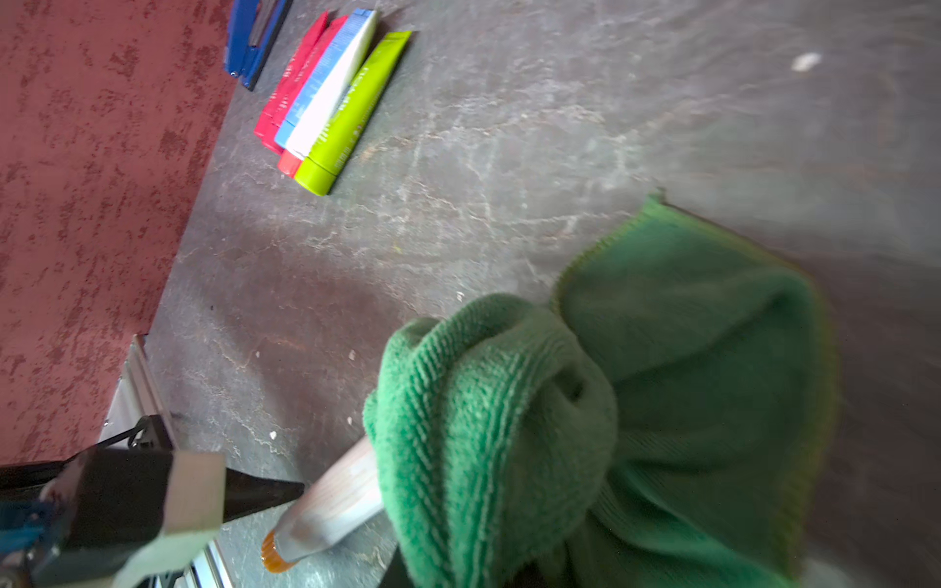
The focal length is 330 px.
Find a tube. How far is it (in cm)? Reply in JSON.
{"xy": [318, 172], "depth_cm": 29.4}
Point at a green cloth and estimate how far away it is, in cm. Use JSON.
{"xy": [655, 372], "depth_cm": 13.7}
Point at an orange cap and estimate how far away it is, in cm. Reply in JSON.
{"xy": [272, 560], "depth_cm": 23.0}
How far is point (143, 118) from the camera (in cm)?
51.3
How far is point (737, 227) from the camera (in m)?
0.136
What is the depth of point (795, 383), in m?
0.114
